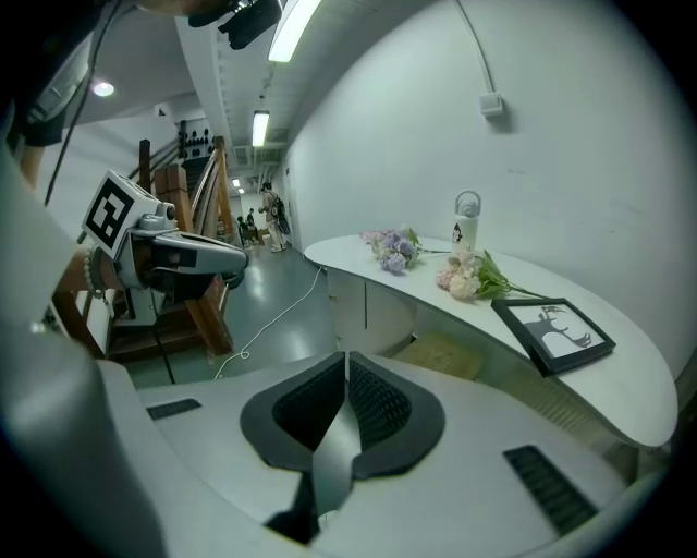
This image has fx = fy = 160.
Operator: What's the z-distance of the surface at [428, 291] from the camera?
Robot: ~30.0cm
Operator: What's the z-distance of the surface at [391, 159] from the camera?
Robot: ~84.5cm
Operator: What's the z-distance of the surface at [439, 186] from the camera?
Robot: ~65.6cm
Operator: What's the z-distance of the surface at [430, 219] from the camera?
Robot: ~74.8cm
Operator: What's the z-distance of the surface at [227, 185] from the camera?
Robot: ~222.6cm
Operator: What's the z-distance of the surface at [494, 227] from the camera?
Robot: ~49.8cm
